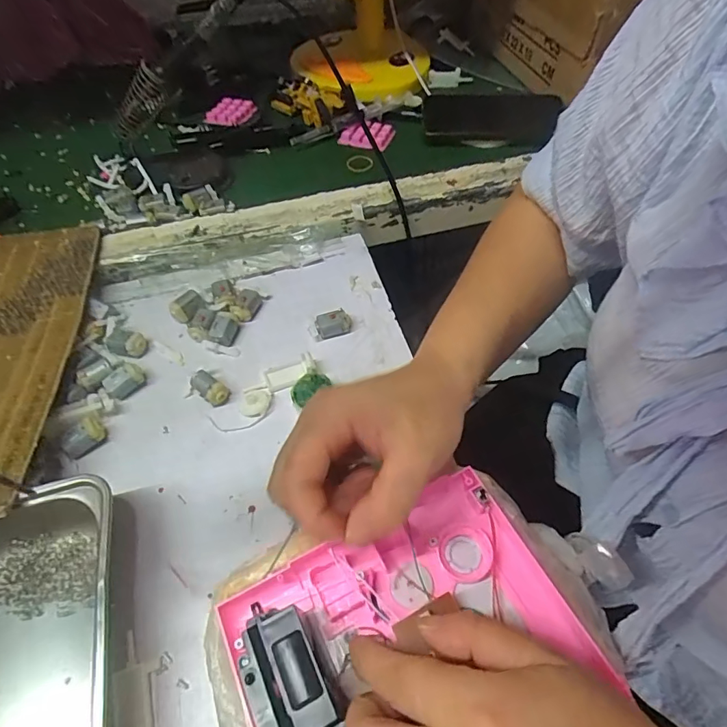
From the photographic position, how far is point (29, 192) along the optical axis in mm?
521

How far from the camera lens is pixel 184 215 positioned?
48.3 cm

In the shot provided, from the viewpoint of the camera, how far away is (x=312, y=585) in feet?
0.856

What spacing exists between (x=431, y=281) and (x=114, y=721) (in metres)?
0.514

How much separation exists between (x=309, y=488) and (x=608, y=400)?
0.573 feet

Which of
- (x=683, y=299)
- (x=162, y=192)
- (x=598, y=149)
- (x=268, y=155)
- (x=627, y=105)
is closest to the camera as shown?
(x=683, y=299)

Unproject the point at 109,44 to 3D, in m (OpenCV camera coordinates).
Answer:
(-0.375, -0.472, 0.697)

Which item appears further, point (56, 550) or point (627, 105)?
point (56, 550)

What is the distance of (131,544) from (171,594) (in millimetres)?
45

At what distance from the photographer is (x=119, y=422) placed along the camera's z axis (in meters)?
0.363

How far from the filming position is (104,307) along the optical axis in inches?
16.09

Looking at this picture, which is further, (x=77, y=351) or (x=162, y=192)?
(x=162, y=192)

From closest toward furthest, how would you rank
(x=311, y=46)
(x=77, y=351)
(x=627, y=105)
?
1. (x=627, y=105)
2. (x=77, y=351)
3. (x=311, y=46)

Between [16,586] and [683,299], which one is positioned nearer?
[683,299]

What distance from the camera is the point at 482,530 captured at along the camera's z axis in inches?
10.74

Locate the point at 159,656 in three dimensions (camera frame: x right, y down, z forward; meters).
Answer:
(-0.117, 0.168, 0.270)

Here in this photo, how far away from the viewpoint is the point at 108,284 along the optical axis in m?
0.451

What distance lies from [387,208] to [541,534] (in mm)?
344

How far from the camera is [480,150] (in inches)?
22.24

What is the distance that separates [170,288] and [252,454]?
0.196 m

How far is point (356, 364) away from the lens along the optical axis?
0.386 metres

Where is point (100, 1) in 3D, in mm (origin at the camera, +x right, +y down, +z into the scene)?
(-362, -497, 648)

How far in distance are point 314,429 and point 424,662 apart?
0.111 metres
